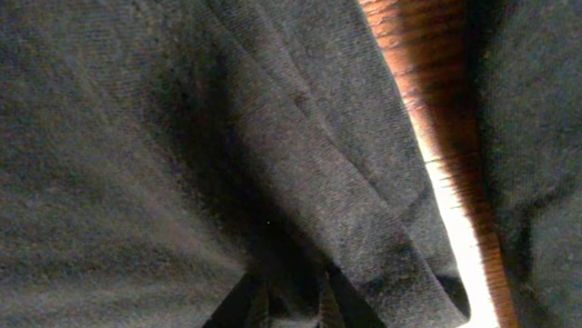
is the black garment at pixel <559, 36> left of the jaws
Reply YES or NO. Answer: NO
